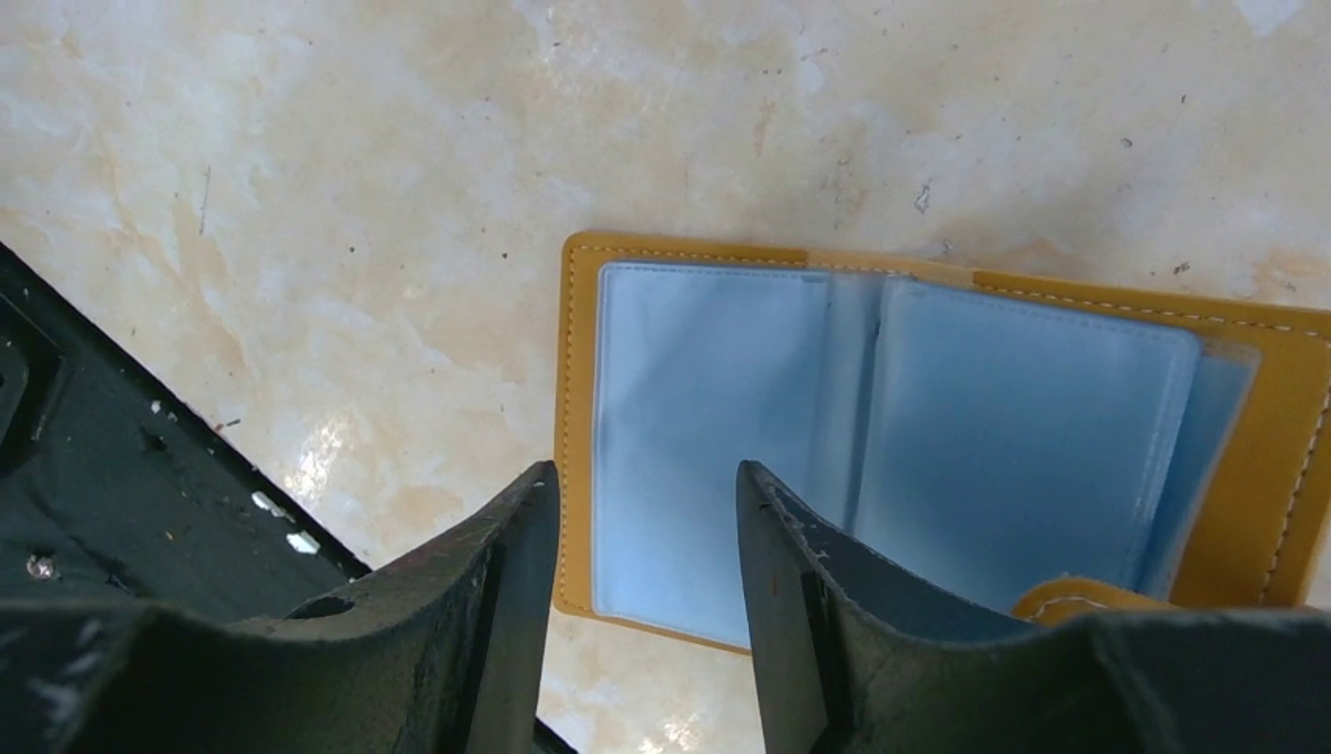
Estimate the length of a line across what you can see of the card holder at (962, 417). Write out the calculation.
Physical size ≈ 13.5 cm
Edge pixels: (594, 449), (1204, 477)
Size in pixels = √((1204 − 594)² + (477 − 449)²) = 611 px
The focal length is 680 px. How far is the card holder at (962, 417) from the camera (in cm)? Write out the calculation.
Distance from the camera = focal length × physical size ÷ size in pixels = 680 × 13.5 ÷ 611 = 15.0 cm
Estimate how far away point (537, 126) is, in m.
0.166
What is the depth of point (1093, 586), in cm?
14.0
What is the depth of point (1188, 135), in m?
0.135
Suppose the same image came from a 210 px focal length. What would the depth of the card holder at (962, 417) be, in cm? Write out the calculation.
Distance from the camera = focal length × physical size ÷ size in pixels = 210 × 13.5 ÷ 611 = 4.6 cm
